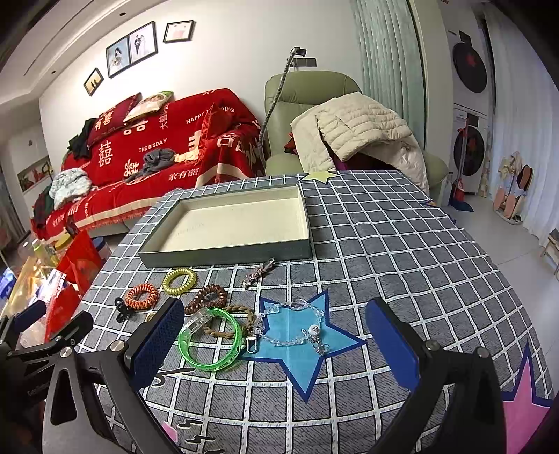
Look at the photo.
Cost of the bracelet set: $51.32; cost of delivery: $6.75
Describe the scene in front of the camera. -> A table with a dark checked cover holds a shallow tray and a group of bracelets and other jewellery, with black gripper parts at the near edge. Behind it are a sofa draped in a red patterned cover and a green armchair with a cream quilt over it. Framed pictures hang on the white wall, and two stacked front-loading machines stand at the right.
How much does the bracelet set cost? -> $51.32
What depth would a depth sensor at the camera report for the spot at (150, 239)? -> 36.6 cm.
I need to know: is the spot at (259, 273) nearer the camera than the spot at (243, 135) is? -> Yes.
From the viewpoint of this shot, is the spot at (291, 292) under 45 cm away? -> Yes.
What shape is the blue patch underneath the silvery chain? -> A star
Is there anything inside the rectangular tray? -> No, it's empty
